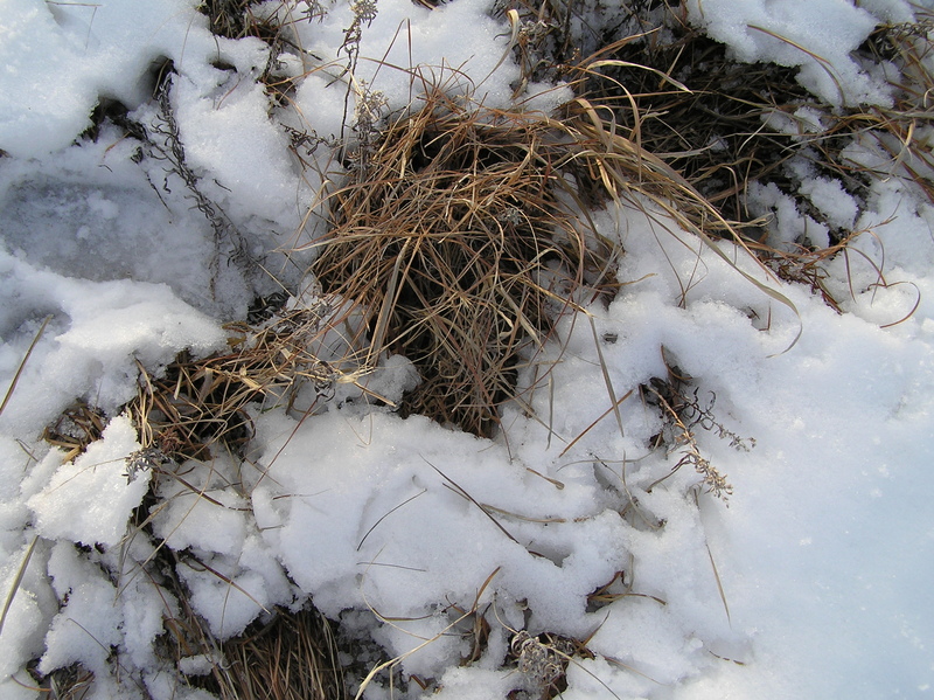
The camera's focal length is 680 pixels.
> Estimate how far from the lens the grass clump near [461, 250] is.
Roughly 567 mm from the viewpoint.
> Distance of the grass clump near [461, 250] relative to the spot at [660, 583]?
Somewhere around 313 mm.
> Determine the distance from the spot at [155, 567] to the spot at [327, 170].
The distance is about 357 mm.
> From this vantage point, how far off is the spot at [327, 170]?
I'd say 580 mm.
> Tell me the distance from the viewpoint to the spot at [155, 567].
Close to 548 mm.
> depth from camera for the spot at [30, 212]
Close to 585 mm.
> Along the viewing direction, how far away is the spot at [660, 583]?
It's 536 mm away.
